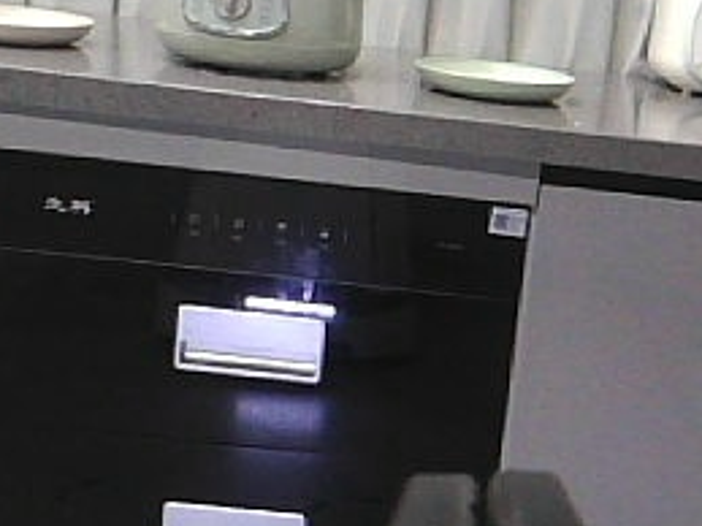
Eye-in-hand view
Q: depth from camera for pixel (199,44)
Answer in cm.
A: 155.2
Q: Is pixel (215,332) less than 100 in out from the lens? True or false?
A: True.
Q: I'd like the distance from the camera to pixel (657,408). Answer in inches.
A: 59.2
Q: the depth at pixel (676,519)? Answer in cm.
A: 154.0
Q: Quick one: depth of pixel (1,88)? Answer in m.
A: 1.461
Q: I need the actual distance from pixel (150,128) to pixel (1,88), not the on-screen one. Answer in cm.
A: 15.6
